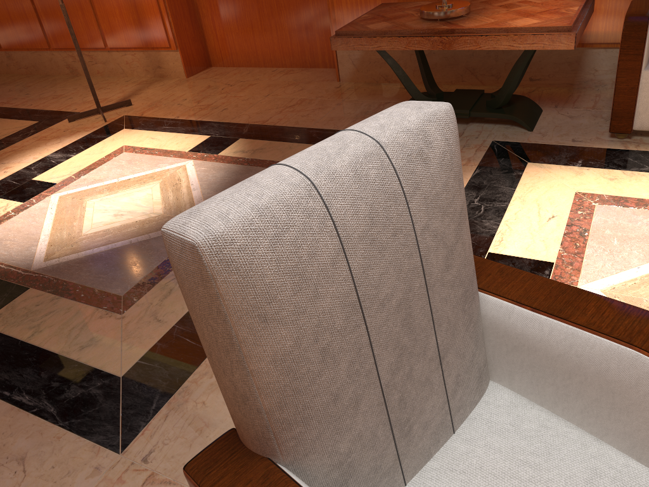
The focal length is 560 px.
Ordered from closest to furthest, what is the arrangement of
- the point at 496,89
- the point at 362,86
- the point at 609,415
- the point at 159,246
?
1. the point at 609,415
2. the point at 159,246
3. the point at 496,89
4. the point at 362,86

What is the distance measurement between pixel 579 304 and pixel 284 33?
162 inches

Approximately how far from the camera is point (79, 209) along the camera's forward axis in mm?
3022

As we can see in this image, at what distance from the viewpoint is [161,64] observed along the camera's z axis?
5065mm

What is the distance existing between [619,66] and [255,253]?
2.54 metres

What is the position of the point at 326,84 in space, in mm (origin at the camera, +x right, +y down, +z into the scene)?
(12, -1041, 4289)

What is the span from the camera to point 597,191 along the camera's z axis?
8.07ft

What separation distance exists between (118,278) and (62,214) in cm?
85

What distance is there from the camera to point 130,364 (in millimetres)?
1924

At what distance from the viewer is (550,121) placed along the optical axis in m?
3.15

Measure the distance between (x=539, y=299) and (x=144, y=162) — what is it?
113 inches

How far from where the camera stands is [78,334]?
2106 mm

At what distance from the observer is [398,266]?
2.92 feet

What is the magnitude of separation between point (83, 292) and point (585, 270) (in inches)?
77.6

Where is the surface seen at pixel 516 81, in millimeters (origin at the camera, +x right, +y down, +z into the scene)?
(1009, -734, 2956)

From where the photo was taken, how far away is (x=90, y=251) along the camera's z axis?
262 cm

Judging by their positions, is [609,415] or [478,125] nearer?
[609,415]

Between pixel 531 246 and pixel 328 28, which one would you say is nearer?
pixel 531 246

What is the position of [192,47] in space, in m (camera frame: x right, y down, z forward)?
(-1.18, -1.54, 5.01)

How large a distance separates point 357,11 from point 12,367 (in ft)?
9.99

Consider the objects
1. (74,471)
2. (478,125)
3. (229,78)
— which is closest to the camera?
(74,471)

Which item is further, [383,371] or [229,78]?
[229,78]

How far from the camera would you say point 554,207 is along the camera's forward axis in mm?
2398
